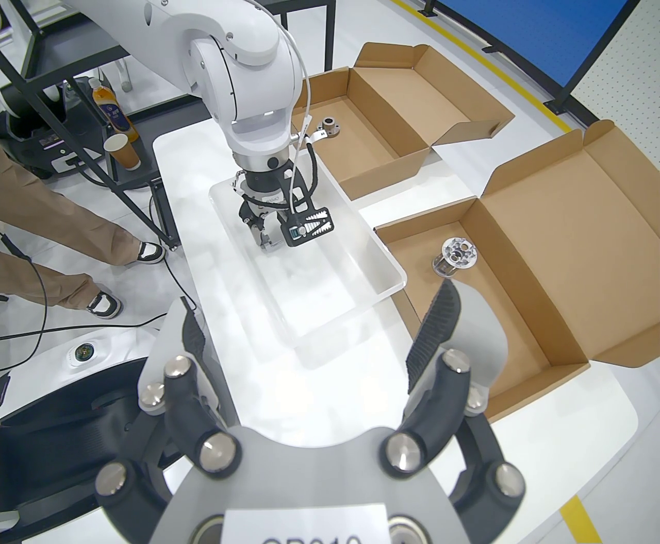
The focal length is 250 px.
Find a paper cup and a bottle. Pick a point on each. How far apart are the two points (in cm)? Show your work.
Paper cup: at (117, 144), depth ≈ 73.9 cm
Bottle: at (104, 97), depth ≈ 72.0 cm
Difference across the image ≈ 16.2 cm
Depth difference = 73.9 - 72.0 = 1.9 cm
Distance = √(difference across the image² + depth difference²) = √(16.2² + 1.9²) = 16.3 cm
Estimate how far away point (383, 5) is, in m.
2.123
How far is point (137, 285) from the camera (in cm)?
107.1
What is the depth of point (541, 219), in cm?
39.3
